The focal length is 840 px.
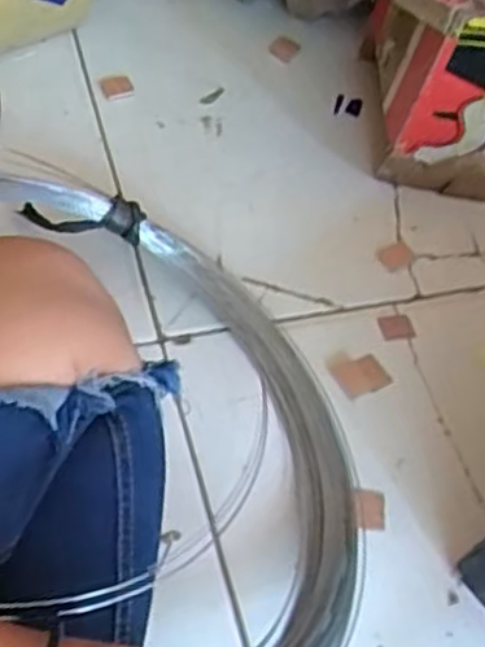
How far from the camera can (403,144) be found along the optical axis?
64.0cm

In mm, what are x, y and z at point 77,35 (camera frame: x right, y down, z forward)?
(-148, -260, 723)

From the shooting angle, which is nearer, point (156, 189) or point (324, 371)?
point (324, 371)

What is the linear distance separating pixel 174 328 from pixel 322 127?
242 millimetres

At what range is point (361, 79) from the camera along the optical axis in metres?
0.76

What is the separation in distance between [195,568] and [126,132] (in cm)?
35.3

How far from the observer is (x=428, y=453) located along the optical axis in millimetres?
574

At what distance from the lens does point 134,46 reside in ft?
2.40

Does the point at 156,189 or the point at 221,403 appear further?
the point at 156,189

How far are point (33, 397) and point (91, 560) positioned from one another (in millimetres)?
77

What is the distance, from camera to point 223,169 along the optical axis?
671 millimetres

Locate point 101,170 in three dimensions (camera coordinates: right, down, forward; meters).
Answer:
(-0.112, -0.123, 0.654)

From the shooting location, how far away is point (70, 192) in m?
0.53

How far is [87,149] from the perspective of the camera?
2.155 feet

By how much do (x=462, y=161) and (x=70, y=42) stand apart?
1.142 feet

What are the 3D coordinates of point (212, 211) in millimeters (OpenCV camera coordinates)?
(-24, -88, 651)

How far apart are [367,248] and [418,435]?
15.0cm

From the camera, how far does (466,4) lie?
54.5 cm

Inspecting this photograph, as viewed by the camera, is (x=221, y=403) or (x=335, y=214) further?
(x=335, y=214)

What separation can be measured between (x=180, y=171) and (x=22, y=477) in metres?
0.35

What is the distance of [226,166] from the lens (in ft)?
2.21
